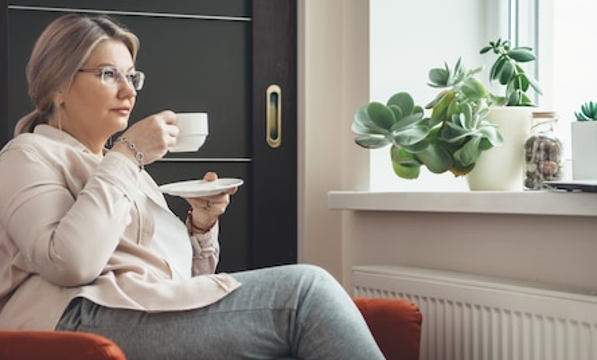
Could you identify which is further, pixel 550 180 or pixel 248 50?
pixel 248 50

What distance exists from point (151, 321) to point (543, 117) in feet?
3.66

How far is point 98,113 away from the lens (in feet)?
6.13

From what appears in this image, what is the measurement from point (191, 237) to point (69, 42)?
1.65ft

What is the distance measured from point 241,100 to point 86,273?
1.30m

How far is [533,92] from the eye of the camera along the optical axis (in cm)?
260

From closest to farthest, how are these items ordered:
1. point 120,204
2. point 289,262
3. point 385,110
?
point 120,204 → point 385,110 → point 289,262

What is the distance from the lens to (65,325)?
163cm

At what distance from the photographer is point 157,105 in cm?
274

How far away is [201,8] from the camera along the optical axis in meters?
2.78

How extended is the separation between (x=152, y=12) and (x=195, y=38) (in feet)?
0.48

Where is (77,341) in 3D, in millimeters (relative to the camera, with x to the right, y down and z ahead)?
(-325, 238, 1385)

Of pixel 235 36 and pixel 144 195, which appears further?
pixel 235 36

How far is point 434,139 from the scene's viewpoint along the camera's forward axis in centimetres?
238

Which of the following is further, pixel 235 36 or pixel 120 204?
pixel 235 36

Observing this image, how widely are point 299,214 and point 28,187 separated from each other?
1.31 m

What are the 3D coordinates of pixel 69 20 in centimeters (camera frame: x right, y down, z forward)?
(-45, -32, 188)

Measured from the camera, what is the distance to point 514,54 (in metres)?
2.34

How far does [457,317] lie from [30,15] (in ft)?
4.64

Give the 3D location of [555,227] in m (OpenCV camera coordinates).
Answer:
(0.57, 0.11, 2.09)

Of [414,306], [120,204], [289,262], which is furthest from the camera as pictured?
[289,262]

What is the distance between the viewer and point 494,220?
7.43 feet

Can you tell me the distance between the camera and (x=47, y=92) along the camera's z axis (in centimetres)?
187
